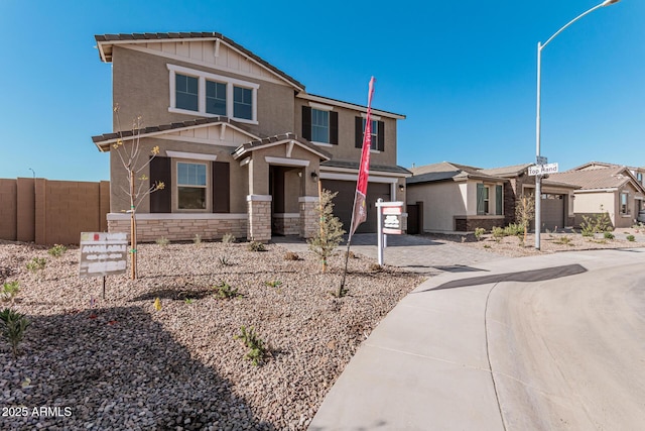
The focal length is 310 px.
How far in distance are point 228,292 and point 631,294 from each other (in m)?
8.26

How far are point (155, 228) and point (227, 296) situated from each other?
6831 mm

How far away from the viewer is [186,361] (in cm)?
315

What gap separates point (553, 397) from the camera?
2930mm

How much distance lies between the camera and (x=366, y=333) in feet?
13.4

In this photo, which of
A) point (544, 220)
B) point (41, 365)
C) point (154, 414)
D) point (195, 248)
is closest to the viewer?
point (154, 414)

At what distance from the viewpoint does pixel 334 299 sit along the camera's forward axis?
17.0 ft

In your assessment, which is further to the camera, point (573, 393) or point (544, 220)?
point (544, 220)

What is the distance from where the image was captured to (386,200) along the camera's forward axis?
55.0 ft

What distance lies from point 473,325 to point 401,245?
304 inches

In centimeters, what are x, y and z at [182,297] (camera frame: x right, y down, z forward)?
(-215, 126, 484)

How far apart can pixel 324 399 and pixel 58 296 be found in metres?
4.52

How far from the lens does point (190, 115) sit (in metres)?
12.0

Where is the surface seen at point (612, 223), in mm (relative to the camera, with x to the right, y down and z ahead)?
(22815, 635, 24750)

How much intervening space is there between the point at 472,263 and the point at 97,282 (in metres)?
9.12

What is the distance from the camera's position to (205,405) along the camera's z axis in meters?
2.50

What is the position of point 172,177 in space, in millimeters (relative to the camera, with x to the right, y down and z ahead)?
(-5093, -1303, 10695)

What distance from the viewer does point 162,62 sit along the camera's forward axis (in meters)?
11.5

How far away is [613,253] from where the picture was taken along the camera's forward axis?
12.0 meters

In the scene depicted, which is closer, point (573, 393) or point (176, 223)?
point (573, 393)

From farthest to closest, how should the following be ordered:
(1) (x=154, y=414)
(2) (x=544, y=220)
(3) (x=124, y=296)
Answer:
(2) (x=544, y=220) > (3) (x=124, y=296) > (1) (x=154, y=414)

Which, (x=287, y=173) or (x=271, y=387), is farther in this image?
(x=287, y=173)

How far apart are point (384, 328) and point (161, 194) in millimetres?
9044
